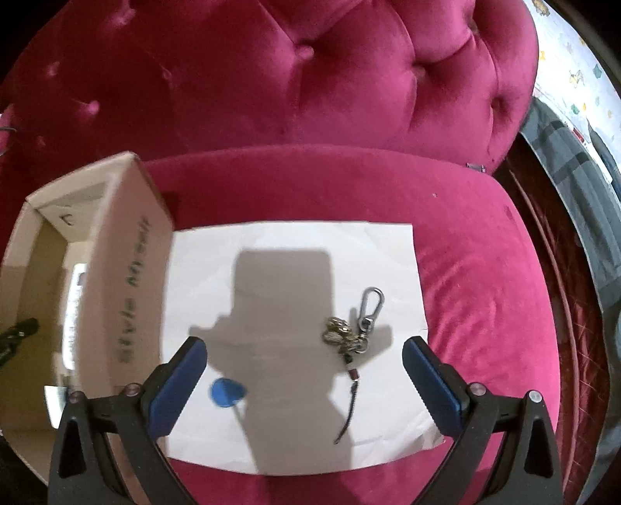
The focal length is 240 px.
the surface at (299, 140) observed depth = 33 cm
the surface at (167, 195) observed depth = 27 cm
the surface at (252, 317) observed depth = 21 cm
